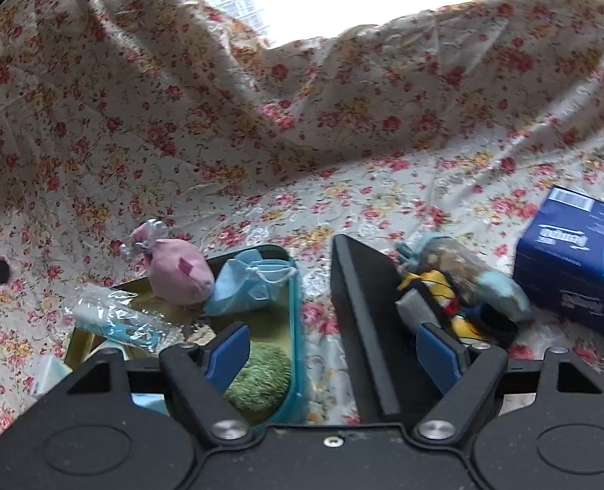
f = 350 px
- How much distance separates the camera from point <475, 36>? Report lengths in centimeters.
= 36.9
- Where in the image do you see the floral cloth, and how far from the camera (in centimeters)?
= <326, 129>, 49.1 centimetres
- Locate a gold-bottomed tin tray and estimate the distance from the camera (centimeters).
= <296, 309>, 29.8 centimetres
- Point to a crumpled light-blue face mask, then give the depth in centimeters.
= <250, 288>, 30.9 centimetres
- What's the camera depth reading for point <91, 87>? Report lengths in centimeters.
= 44.1
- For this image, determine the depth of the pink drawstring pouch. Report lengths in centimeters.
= 31.2
